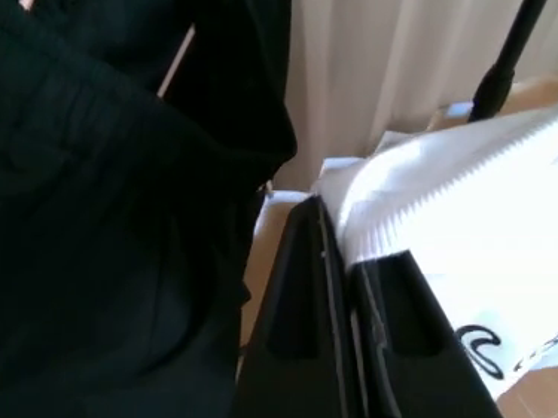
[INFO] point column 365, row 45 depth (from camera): 92.2cm
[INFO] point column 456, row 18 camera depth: 97.1cm
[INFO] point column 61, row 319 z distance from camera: 22.0cm
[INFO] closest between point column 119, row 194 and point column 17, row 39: point column 17, row 39
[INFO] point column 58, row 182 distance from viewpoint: 20.7cm
